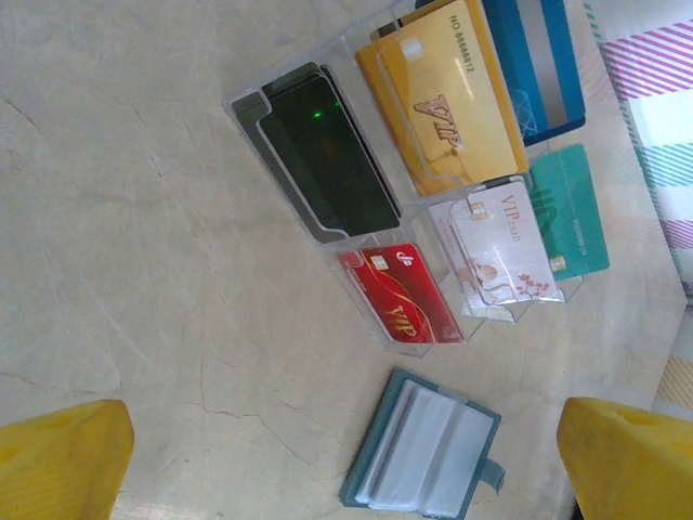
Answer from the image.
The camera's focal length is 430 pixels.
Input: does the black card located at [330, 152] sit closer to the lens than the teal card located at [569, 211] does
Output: yes
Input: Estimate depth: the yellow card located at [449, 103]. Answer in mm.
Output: 203mm
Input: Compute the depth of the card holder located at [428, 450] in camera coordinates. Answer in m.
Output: 0.338m
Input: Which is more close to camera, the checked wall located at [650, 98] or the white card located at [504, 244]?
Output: the white card
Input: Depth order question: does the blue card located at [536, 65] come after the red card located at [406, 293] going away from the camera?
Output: no
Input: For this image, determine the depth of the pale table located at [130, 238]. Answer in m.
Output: 0.197m
